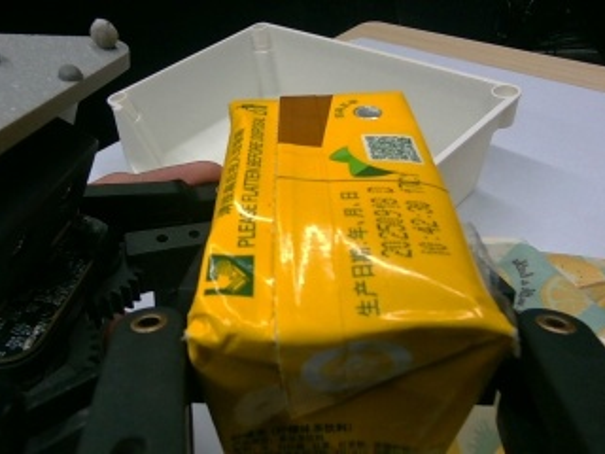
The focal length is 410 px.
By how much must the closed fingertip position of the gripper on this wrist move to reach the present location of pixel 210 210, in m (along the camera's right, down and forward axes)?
(-0.038, -0.012, 0.031)

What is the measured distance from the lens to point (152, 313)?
0.08 metres

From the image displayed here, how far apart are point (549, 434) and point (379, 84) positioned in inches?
13.53

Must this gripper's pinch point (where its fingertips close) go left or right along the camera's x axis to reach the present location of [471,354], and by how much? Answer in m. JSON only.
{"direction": "right", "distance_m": 0.021}

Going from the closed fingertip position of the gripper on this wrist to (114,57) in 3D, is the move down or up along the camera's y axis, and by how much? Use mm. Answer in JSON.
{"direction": "up", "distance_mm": 45}

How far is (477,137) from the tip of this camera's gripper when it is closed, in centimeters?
19.9

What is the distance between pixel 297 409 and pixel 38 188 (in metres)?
0.07

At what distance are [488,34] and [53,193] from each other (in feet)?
5.77

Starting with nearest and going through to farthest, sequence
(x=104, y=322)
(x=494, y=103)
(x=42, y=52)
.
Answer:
(x=42, y=52), (x=104, y=322), (x=494, y=103)

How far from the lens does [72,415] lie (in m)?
0.07

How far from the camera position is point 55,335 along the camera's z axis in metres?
0.10

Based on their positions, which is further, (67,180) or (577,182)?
(577,182)

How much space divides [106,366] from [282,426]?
0.03 meters

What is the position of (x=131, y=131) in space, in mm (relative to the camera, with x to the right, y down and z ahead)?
(-158, -88, 375)

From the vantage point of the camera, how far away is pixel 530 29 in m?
1.64

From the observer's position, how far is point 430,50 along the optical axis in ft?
1.72

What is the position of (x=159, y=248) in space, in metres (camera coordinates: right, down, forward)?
(-0.043, 0.007, 0.124)

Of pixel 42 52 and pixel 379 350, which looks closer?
pixel 379 350

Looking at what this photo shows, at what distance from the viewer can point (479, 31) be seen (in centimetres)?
151.2

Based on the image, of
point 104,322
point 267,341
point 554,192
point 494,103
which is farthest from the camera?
point 554,192

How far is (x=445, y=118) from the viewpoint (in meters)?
0.33

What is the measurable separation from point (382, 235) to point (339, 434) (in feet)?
0.12

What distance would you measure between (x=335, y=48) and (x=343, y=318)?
36.5 centimetres

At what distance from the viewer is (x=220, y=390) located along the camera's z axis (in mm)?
69

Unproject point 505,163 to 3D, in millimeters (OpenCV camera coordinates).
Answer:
(170, -53, 348)

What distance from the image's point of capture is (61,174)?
0.09 meters
